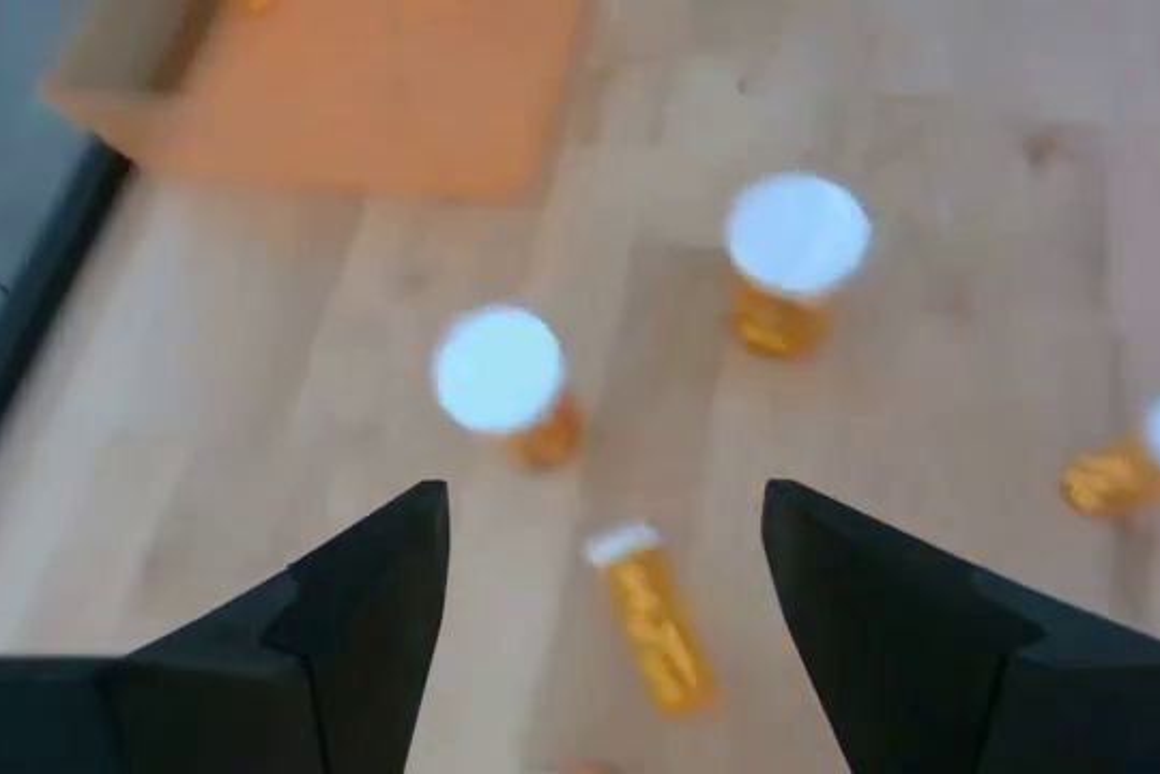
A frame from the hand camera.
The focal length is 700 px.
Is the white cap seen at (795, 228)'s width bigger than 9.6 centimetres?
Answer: Nope.
